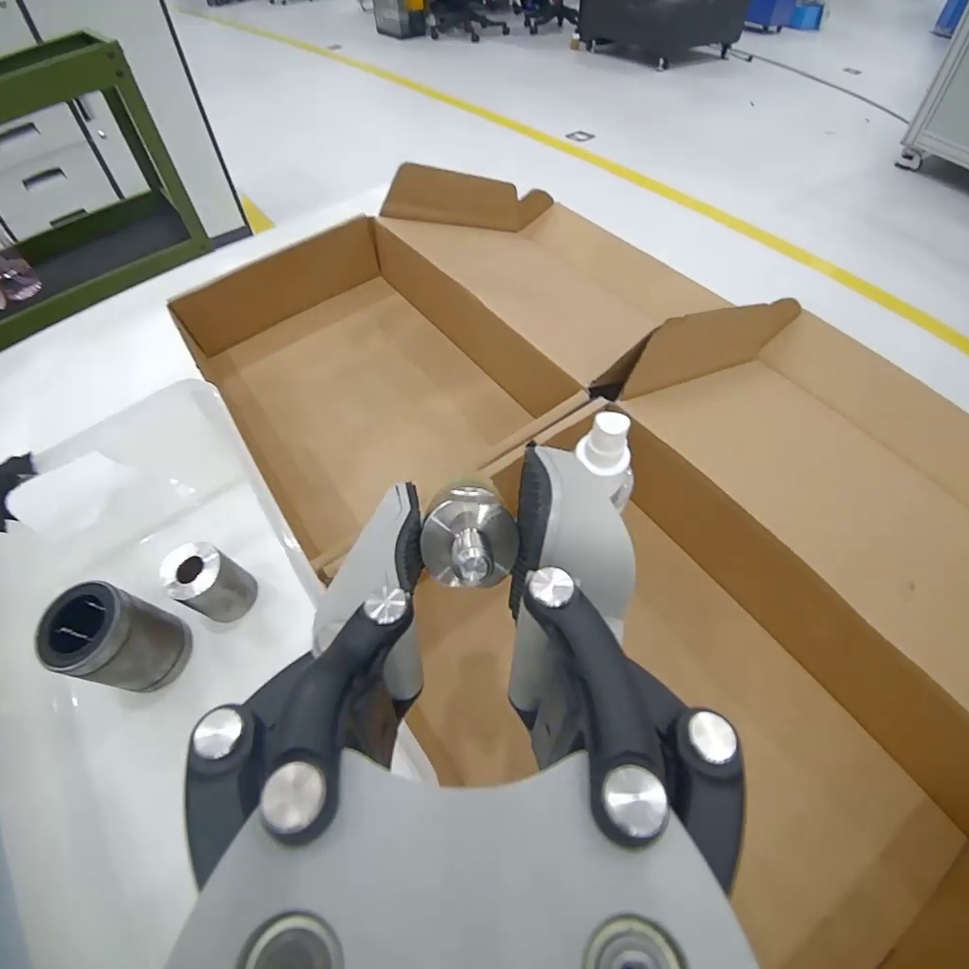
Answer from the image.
Query: Does the width of the dark cylinder located at x=110, y=636 exceed 10 cm?
Options: Yes | No
Result: No
Query: Given the white plastic bottle and the grey metal cylinder located at x=210, y=581, return the one farther from the camera.
Options: the grey metal cylinder | the white plastic bottle
Result: the grey metal cylinder
Query: How long is the grey metal cylinder located at x=210, y=581 physically?
Options: 2.1 cm | 1.3 cm | 6.1 cm | 3.6 cm
Result: 6.1 cm
Query: I'm curious how wide the grey metal cylinder located at x=210, y=581 is.
Options: 1.8 cm | 3.7 cm
Result: 3.7 cm
Query: The dark cylinder located at x=110, y=636 and the white plastic bottle located at x=608, y=455: distance?
Options: 27.7 cm | 15.0 cm
Result: 27.7 cm
